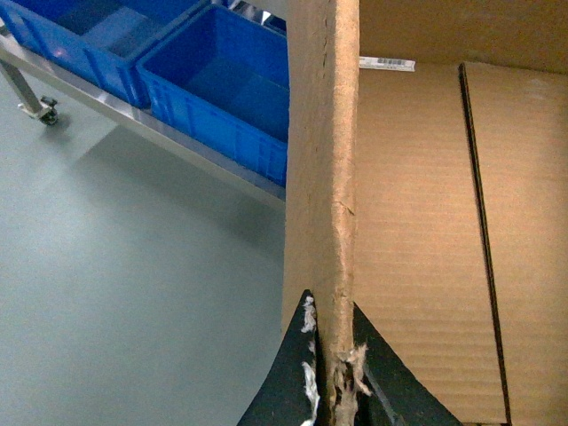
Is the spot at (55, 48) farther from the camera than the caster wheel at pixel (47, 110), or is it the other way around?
The caster wheel at pixel (47, 110).
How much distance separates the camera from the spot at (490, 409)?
0.235 m.
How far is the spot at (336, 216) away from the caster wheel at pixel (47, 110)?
1.591 m.
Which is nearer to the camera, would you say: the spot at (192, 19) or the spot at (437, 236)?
The spot at (437, 236).
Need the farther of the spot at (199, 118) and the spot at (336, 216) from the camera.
The spot at (199, 118).
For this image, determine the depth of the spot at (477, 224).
0.273 m.
